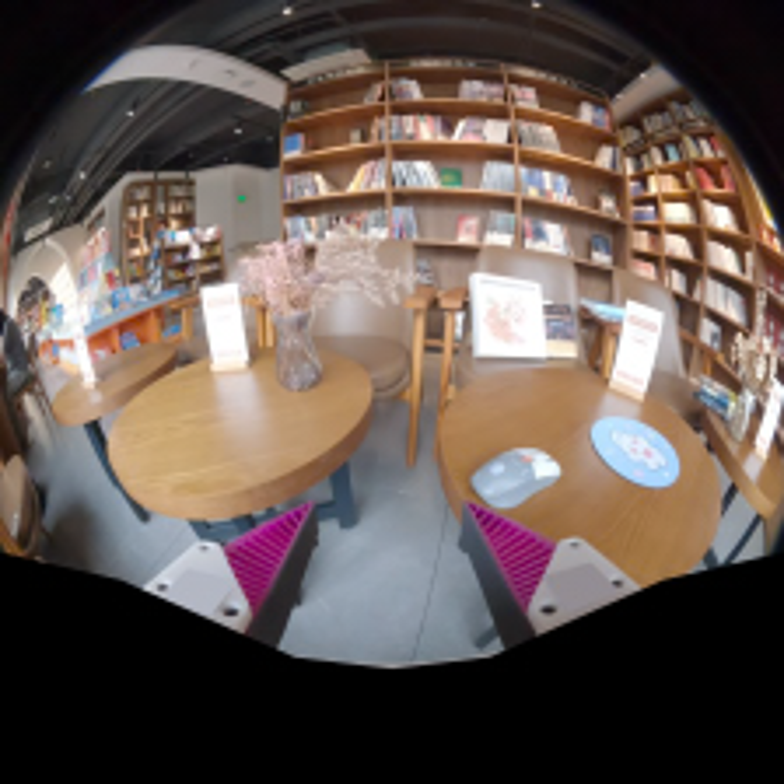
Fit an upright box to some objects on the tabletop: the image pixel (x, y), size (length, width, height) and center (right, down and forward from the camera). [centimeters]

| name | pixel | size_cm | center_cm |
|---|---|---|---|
| computer mouse | [512, 477] | [11.4, 5.2, 3.9] | [15.3, 10.5, 34.0] |

